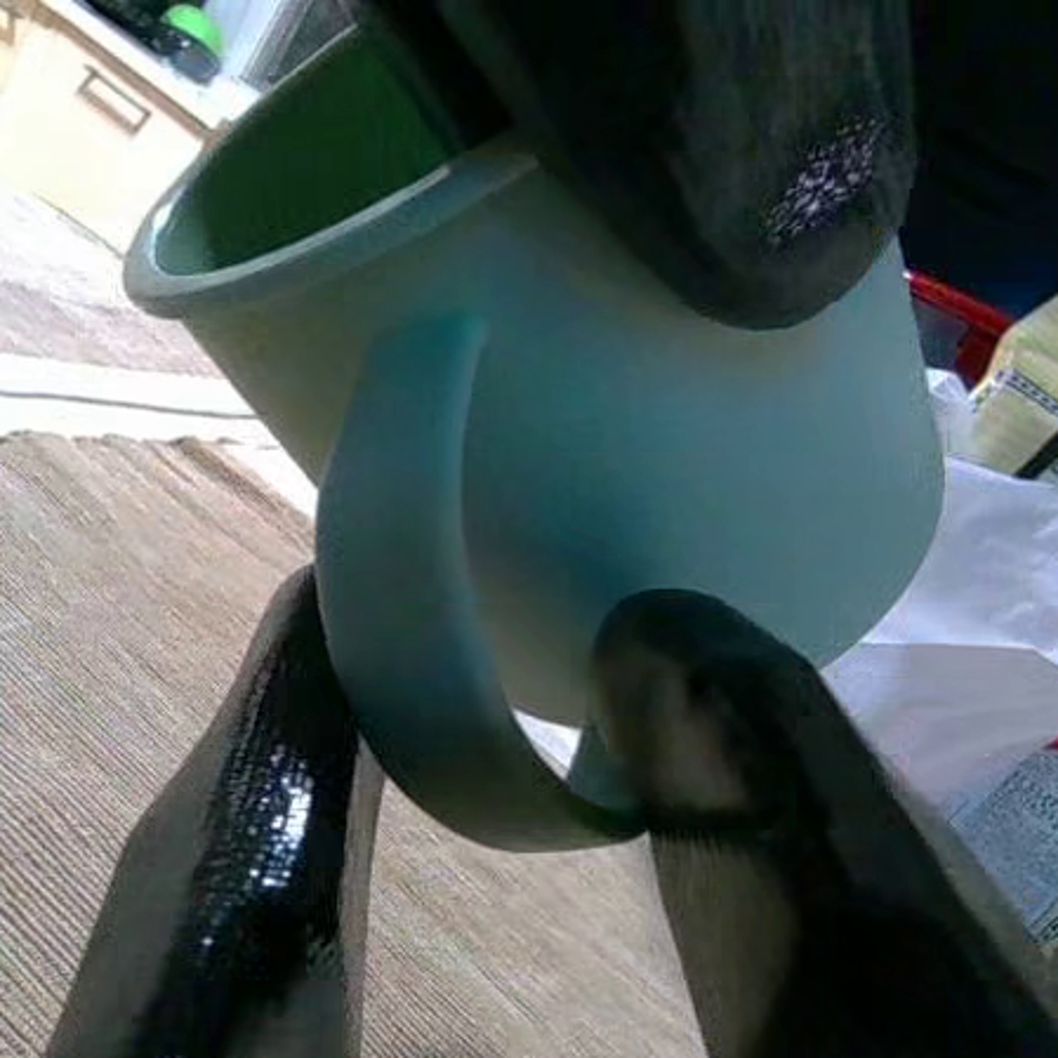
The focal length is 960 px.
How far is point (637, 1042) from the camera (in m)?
0.177
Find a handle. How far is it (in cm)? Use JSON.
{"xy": [411, 658], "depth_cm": 7.2}
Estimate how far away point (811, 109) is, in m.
0.071
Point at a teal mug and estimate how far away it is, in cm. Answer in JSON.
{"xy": [620, 470], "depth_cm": 9.3}
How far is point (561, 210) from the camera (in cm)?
7.6
